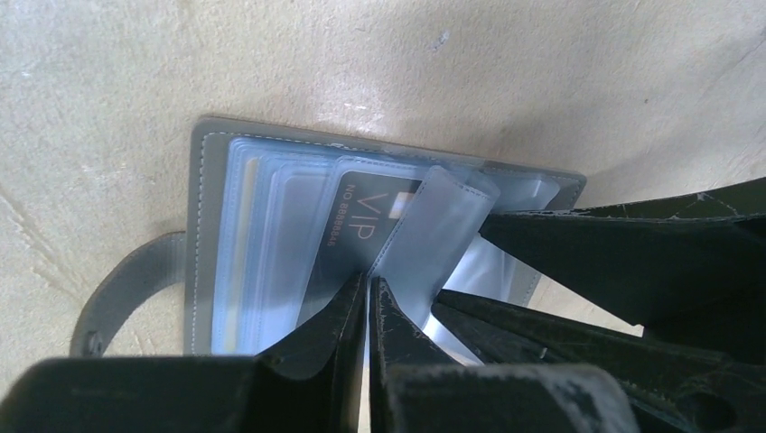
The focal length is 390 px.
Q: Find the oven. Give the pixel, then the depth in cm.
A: oven not found
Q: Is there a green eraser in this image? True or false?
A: false
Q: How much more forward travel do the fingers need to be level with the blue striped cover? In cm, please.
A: blue striped cover not visible
